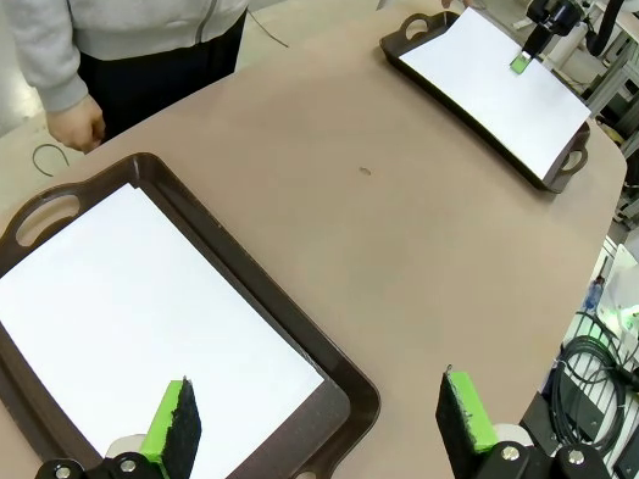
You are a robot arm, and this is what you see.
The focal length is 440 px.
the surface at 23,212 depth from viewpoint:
0.400 metres
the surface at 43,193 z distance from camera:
0.412 metres
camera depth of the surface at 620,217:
2.011 metres
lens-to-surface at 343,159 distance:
0.576 metres
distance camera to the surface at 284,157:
0.552 metres
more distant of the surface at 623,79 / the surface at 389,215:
The surface at 623,79
